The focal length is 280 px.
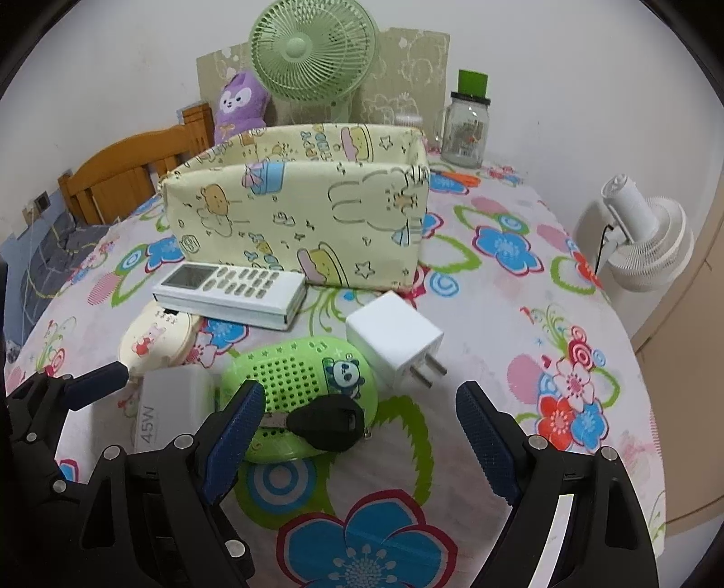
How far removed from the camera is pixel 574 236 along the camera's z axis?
61.0cm

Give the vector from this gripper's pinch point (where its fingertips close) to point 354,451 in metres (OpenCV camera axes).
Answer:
(-0.004, 0.037, 0.003)

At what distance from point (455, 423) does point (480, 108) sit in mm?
475

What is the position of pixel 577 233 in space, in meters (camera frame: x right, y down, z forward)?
(0.626, -0.220, 0.601)

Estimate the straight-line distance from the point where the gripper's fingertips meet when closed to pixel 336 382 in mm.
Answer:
27

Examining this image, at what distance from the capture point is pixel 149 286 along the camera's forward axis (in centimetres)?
22.0

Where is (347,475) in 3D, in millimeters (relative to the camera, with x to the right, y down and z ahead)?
(-6, 83, 123)

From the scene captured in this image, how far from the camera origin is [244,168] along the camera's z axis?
143mm

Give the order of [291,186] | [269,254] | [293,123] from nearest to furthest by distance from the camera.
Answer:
[291,186]
[269,254]
[293,123]

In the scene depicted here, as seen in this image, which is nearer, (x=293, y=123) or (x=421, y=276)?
(x=421, y=276)

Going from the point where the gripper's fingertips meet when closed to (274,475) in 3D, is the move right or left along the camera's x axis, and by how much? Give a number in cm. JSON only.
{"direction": "left", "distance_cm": 4.5}

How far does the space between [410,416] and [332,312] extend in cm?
9.1

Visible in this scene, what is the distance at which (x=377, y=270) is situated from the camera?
0.19 m

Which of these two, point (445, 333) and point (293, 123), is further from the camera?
point (293, 123)

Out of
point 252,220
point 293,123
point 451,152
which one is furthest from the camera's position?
point 293,123

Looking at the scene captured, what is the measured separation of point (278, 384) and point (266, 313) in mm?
47

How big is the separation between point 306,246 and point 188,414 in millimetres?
127

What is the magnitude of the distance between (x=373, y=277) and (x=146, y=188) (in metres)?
0.91

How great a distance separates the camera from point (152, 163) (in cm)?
57.4

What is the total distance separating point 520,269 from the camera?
0.23m

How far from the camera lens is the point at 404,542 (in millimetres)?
98

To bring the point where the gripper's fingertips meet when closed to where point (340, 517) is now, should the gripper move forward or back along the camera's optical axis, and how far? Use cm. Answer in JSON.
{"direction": "back", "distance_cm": 2.2}

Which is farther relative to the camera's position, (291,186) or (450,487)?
(291,186)

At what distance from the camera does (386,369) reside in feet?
0.49

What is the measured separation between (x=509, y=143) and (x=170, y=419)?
726mm

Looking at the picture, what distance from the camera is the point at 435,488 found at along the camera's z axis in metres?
0.12

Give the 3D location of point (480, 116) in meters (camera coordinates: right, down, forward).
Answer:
(0.204, -0.327, 0.355)
